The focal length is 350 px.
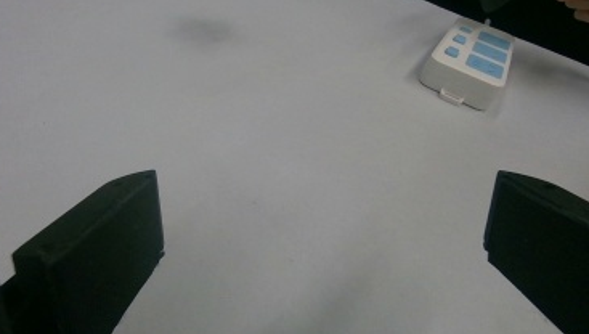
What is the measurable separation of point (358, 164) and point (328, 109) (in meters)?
0.062

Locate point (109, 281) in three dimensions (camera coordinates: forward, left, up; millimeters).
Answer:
(67, 35, -22)

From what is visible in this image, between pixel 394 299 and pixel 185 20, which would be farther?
pixel 185 20

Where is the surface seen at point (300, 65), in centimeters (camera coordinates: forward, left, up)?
(32.5, -0.6, 9.6)

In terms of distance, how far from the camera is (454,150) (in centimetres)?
27.6

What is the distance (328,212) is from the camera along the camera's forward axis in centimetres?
20.6

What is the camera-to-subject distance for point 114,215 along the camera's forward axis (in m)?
0.067

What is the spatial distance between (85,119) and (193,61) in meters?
0.105

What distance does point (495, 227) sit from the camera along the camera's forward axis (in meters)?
0.090

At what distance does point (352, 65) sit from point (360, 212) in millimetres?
187

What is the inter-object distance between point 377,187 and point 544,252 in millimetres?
152

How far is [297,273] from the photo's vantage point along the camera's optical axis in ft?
0.573

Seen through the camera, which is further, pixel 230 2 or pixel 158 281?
pixel 230 2

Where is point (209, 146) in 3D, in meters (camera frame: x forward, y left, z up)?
(0.225, 0.055, 0.013)

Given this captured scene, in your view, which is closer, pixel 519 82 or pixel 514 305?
pixel 514 305

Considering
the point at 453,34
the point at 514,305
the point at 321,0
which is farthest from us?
the point at 321,0

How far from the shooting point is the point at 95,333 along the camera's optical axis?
63 millimetres

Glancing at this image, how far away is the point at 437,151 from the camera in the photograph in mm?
270

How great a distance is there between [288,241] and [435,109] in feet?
0.672

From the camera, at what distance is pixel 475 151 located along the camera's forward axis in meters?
0.280

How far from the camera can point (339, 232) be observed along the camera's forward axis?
19.8 cm

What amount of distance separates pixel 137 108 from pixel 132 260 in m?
0.191

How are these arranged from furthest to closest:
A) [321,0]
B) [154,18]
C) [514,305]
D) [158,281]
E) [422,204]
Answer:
[321,0], [154,18], [422,204], [514,305], [158,281]
